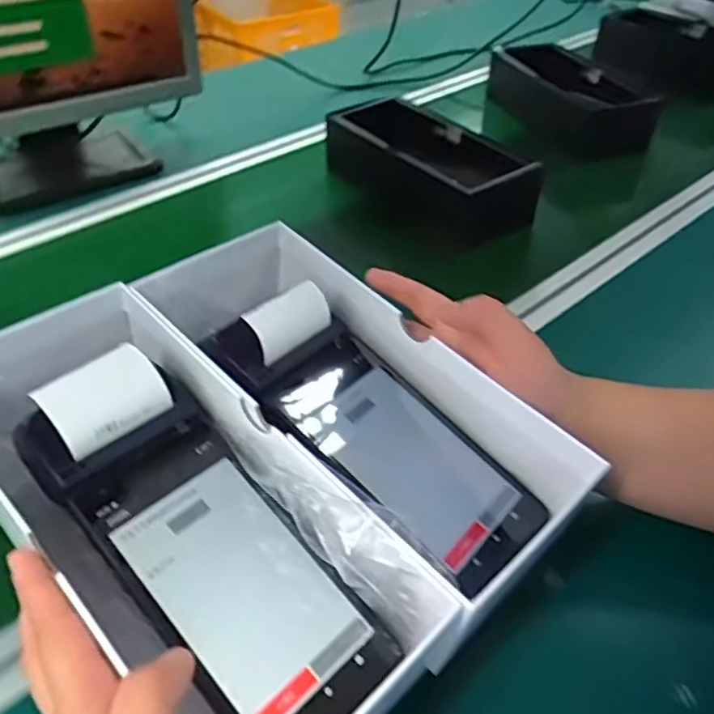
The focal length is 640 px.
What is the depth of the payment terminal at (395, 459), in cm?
38.4
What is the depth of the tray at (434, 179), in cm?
77.1
